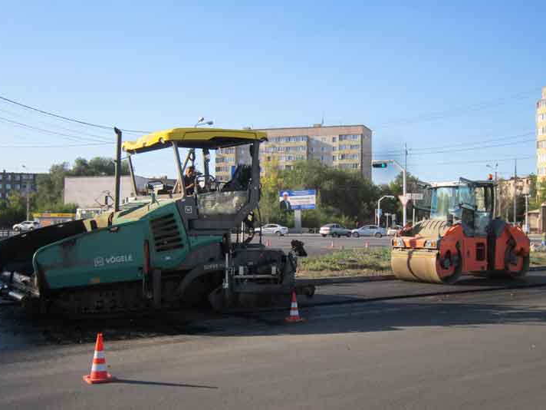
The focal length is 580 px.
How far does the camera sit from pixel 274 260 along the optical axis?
10.4 m

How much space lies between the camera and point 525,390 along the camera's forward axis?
5725mm

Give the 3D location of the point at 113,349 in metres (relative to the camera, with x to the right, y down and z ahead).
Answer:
(-2.04, 1.85, 7.44)

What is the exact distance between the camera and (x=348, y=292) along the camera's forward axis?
13.2 m

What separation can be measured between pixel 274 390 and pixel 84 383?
75.5 inches

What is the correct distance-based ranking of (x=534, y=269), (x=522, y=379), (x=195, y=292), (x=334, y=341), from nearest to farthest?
(x=522, y=379) < (x=334, y=341) < (x=195, y=292) < (x=534, y=269)

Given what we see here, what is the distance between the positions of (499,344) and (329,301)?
438 cm

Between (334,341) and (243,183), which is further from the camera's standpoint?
(243,183)

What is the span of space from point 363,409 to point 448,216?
434 inches

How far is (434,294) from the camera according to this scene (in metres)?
13.2

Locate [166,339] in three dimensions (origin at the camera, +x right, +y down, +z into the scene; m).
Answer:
(-1.50, 1.88, 8.11)

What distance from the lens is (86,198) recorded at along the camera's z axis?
62353 mm

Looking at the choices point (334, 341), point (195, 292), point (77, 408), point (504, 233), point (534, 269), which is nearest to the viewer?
point (77, 408)

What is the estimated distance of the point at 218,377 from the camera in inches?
242

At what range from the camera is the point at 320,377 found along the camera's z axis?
616 cm

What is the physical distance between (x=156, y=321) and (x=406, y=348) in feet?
13.6

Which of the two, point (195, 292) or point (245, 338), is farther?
point (195, 292)

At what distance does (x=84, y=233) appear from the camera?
8.70 m

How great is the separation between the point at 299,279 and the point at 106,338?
736 centimetres

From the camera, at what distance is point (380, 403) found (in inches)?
208

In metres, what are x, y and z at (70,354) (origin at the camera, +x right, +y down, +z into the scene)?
(-2.49, 1.84, 7.15)

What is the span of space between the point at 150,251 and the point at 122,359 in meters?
2.56
